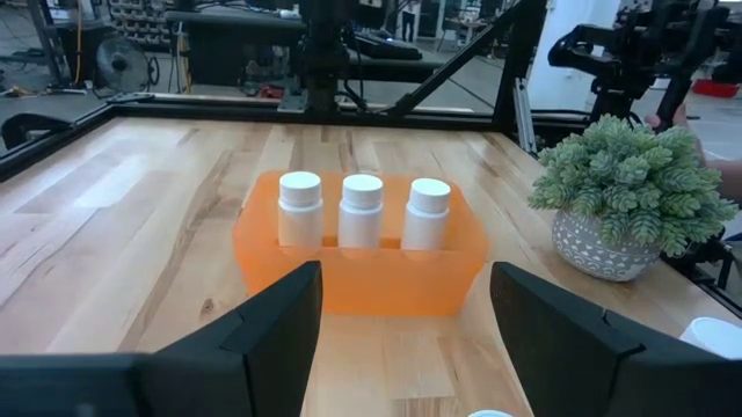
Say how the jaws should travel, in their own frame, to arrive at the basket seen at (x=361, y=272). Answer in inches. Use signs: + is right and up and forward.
(-0.8, -3.0, 5.5)
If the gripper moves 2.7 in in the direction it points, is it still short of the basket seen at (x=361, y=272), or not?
yes
